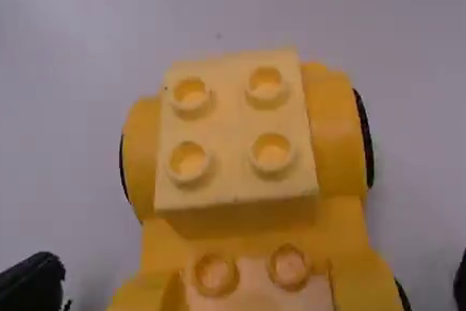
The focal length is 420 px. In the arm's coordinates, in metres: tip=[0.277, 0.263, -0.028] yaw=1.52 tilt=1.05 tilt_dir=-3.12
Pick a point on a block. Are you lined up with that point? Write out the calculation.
Block: pixel (234, 146)
Going straight down, the gripper lands at: (261, 275)
Gap right in the picture: about -0.002 m
Gap up in the picture: about 0.019 m
Picture right, in the arm's axes = (cos(yaw), sin(yaw)) = (cos(1.52), sin(1.52)) = (0.051, 0.999)
Picture up, in the arm's axes = (-sin(yaw), cos(yaw)) = (-0.999, 0.051)
Move = gap right * picture right + gap up * picture up = -0.002 * (0.051, 0.999) + 0.019 * (-0.999, 0.051) = (-0.019, -0.001) m
Goal = tip + move = (0.277, 0.263) + (-0.019, -0.001) = (0.258, 0.262) m
Distance to move = sqrt((-0.019)^2 + (-0.001)^2) = 0.019 m
Lined up (within 0.02 m)? 0.019 < 0.02, so yes
